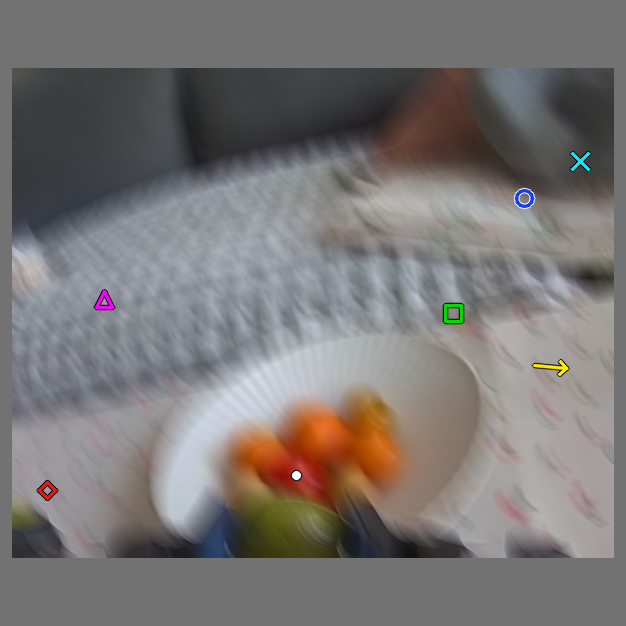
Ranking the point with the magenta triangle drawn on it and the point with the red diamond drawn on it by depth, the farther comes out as the point with the magenta triangle drawn on it.
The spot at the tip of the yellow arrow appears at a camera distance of 34.5 centimetres.
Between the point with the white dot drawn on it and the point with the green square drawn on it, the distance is 19.1 centimetres.
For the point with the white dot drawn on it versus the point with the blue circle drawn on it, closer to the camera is the point with the white dot drawn on it.
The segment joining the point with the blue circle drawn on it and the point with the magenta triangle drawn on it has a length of 45.0 centimetres.
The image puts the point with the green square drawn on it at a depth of 41.6 centimetres.
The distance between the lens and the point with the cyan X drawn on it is 43.7 centimetres.
